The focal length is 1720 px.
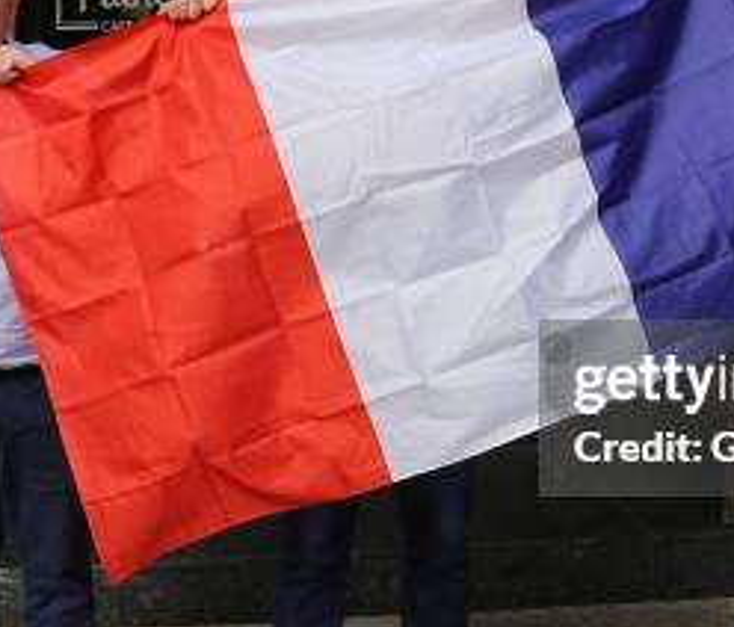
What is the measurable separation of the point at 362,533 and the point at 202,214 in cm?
207

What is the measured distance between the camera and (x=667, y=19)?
388 centimetres

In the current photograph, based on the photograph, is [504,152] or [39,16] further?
[39,16]

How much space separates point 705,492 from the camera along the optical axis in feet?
19.4

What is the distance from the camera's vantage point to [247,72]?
383 cm

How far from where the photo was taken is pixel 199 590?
5.39m

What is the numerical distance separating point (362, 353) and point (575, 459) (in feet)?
8.14

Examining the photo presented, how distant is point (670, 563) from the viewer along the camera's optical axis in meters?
5.53

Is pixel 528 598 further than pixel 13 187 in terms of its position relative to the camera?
Yes

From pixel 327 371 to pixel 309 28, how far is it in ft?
2.53

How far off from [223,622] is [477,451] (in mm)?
1824

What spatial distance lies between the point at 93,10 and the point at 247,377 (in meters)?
2.91

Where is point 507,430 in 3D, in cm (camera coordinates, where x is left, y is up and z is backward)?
(-31, -26, -383)

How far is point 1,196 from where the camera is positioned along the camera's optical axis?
12.4 feet

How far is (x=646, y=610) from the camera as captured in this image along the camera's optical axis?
5463mm

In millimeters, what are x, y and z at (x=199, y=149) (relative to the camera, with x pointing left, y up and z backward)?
(373, 367, -3820)

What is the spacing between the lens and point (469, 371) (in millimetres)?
3819

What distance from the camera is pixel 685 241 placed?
381cm

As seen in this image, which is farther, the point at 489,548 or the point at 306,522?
the point at 489,548

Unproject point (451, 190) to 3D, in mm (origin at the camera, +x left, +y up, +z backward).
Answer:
(-189, 275, -3836)

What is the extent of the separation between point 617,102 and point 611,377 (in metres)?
0.63
